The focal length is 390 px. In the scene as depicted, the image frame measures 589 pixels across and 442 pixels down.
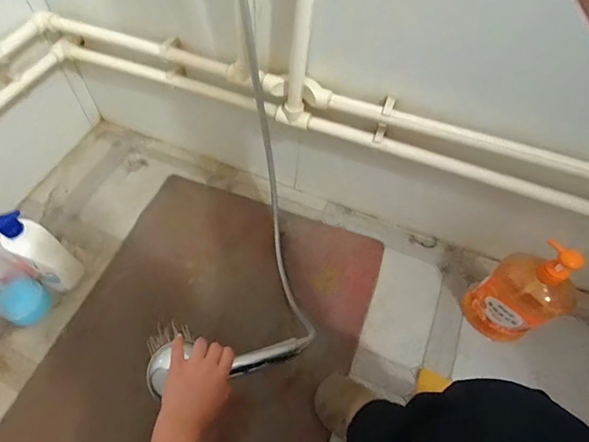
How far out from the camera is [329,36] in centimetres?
65.9

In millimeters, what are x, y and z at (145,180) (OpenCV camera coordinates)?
(-396, -107, 993)

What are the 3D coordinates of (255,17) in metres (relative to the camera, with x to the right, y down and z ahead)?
(-0.068, -0.348, 0.659)

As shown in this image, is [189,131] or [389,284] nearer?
[389,284]

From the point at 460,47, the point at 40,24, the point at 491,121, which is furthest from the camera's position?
the point at 40,24

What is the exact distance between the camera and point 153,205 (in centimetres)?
91.7

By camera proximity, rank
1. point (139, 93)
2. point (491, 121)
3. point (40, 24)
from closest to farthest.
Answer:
point (491, 121), point (40, 24), point (139, 93)

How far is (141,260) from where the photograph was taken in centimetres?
82.2

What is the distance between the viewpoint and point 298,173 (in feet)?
3.253

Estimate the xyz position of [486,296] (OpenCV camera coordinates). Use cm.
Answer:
(36.2, 14.4, 77.0)

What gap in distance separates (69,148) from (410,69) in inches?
35.12

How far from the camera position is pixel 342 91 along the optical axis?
2.409ft

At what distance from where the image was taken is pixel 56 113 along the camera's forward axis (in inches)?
37.60

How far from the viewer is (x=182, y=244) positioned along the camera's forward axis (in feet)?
2.876

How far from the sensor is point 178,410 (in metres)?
0.422

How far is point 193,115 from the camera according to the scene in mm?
1021

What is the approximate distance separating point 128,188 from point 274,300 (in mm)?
477

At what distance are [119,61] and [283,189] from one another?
18.84 inches

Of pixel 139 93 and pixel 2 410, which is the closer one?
pixel 2 410

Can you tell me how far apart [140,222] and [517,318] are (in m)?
0.794

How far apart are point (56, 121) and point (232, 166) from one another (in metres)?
0.474

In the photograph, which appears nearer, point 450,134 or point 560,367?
point 450,134

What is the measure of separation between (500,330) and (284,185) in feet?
1.846
